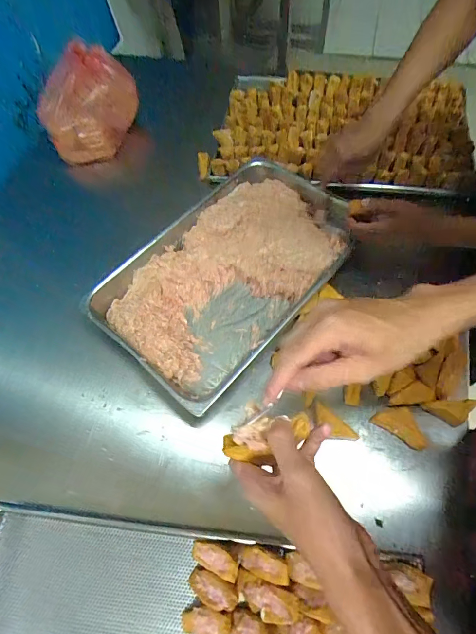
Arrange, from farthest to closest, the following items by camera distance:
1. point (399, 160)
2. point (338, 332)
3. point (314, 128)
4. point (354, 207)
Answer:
1. point (314, 128)
2. point (399, 160)
3. point (354, 207)
4. point (338, 332)

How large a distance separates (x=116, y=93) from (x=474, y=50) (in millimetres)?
985

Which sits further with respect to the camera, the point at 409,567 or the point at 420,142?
the point at 420,142

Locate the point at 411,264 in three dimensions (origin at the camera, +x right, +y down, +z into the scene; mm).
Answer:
(339, -103, 695)

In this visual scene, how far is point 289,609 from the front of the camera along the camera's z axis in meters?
0.450

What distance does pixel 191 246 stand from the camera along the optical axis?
0.773 m

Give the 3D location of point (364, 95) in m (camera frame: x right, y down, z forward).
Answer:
(0.356, -0.626, 1.005)

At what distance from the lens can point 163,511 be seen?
52.34 inches

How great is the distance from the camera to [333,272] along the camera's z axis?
68.1cm

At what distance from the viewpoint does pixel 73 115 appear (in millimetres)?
939

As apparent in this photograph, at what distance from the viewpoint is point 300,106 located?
1021 millimetres

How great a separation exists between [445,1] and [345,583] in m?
0.837

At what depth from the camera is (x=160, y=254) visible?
757 mm

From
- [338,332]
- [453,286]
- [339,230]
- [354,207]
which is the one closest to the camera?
[338,332]

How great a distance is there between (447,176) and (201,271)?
23.93 inches

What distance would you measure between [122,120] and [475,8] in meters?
0.889

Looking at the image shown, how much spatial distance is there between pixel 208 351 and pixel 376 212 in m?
0.408

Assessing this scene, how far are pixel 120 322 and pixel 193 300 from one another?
5.92 inches

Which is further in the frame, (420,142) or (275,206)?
(420,142)

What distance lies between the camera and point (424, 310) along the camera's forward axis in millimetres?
319

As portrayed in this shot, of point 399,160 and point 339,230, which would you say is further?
point 399,160

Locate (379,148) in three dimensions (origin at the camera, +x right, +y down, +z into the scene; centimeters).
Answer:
(40.2, -47.9, 100.9)

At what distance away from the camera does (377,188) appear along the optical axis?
2.837 ft
